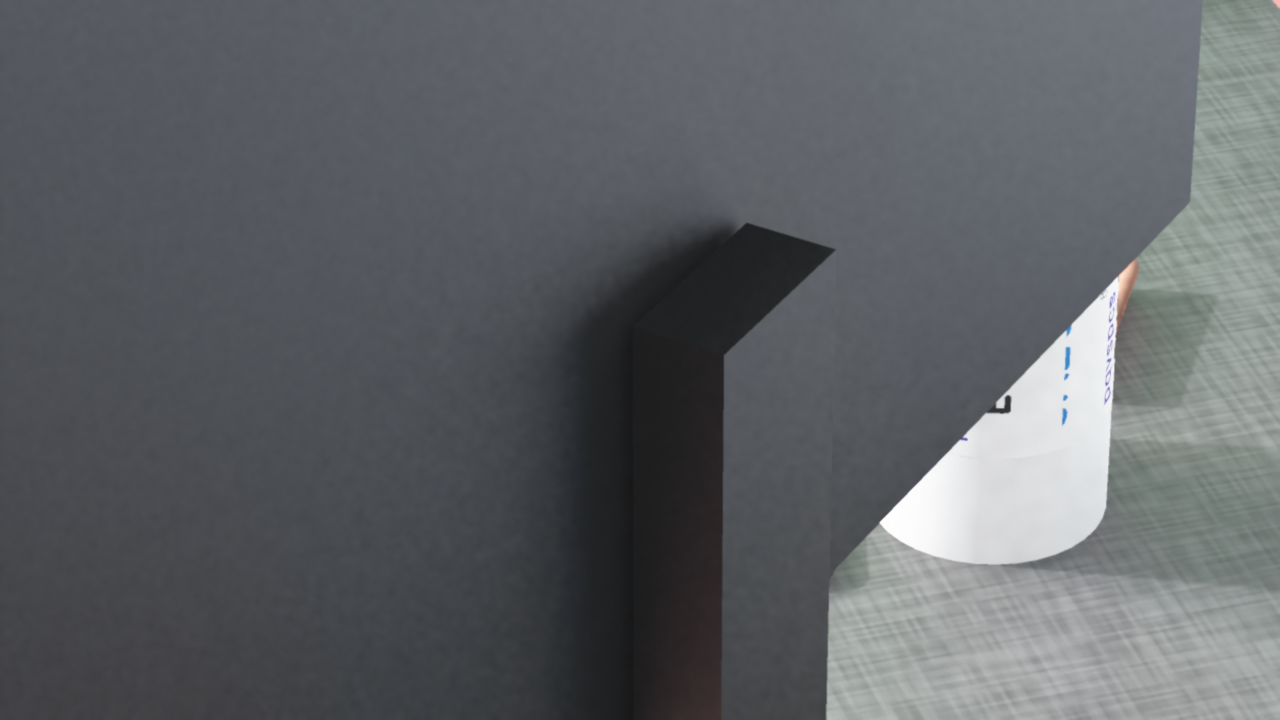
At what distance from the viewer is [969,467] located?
1.625 m

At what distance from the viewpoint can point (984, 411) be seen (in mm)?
1452

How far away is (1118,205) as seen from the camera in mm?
1498

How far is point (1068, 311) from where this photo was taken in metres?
1.487

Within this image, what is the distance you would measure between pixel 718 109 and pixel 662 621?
0.420 ft

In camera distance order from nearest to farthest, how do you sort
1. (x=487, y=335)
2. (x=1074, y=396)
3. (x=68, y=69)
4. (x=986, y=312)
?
(x=68, y=69) < (x=487, y=335) < (x=986, y=312) < (x=1074, y=396)

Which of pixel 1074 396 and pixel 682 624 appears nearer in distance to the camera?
pixel 682 624

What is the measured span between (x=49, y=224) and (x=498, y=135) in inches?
6.83

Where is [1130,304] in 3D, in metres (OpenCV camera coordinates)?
(0.166, -0.019, 1.772)

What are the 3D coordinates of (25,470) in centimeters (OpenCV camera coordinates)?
(-12.0, 2.2, 102.1)

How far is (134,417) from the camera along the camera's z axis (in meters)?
1.052

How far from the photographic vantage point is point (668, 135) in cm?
123.0

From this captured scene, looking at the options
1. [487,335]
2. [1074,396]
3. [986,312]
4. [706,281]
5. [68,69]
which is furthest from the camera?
[1074,396]

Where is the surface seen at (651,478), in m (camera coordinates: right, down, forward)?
(0.003, 0.029, 1.258)

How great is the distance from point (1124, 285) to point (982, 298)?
33.2 cm

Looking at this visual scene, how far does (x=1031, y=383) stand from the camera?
1.608 meters

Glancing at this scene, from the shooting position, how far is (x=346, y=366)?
3.686 feet

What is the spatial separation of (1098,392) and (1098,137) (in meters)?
0.175

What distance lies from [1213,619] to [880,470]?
25.2 cm

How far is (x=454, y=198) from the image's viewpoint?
114.5 cm

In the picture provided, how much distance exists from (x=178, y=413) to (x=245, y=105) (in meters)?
0.065

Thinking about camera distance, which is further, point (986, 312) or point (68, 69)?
point (986, 312)

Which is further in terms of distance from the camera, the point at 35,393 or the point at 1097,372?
the point at 1097,372
